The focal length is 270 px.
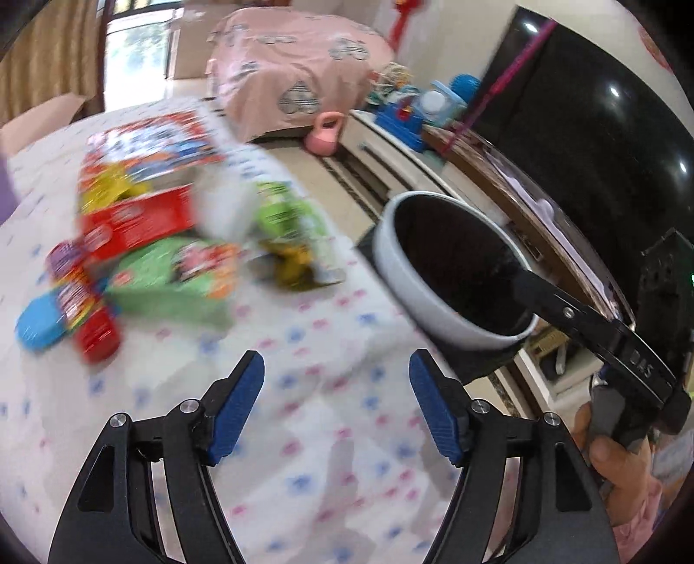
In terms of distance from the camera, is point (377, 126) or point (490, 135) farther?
point (377, 126)

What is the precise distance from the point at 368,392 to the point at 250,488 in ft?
0.326

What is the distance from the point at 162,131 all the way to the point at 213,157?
4.38 inches

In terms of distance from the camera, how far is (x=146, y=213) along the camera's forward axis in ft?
0.457

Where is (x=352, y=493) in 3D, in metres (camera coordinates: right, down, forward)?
(0.011, 0.124, 0.123)

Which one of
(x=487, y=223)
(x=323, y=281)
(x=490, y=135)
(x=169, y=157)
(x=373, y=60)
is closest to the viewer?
(x=323, y=281)

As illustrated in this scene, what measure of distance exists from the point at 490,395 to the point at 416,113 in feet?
3.915

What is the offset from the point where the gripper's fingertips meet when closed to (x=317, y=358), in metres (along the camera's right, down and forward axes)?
(-0.011, 0.014, 0.044)

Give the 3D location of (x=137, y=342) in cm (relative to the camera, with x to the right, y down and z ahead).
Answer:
(-13.0, 3.8, 14.0)

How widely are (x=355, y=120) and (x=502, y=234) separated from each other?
1153mm

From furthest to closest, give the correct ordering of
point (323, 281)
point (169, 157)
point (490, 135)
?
1. point (490, 135)
2. point (169, 157)
3. point (323, 281)

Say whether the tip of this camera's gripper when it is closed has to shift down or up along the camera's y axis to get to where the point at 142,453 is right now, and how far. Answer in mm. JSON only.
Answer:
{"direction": "down", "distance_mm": 20}

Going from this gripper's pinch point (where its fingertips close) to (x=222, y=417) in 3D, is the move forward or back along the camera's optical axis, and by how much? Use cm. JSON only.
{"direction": "back", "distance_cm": 5.9}

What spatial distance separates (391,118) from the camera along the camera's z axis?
102.0 cm

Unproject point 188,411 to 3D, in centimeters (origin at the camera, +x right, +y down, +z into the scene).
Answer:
(-4.6, 4.0, 6.9)

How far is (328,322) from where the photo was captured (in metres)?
0.193

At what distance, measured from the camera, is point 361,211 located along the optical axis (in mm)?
1148

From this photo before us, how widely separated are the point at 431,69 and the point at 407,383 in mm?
1621

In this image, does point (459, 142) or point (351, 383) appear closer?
point (351, 383)

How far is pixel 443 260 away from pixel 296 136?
1.316 meters

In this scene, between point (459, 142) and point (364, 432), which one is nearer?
point (364, 432)

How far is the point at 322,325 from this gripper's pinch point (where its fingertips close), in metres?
0.060

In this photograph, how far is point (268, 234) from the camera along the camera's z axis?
20.8 centimetres

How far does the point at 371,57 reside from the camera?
1.013 m

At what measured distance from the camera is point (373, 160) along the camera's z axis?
1.143 metres

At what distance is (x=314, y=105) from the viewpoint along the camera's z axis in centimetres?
114.5

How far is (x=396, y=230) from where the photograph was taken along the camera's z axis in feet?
1.022
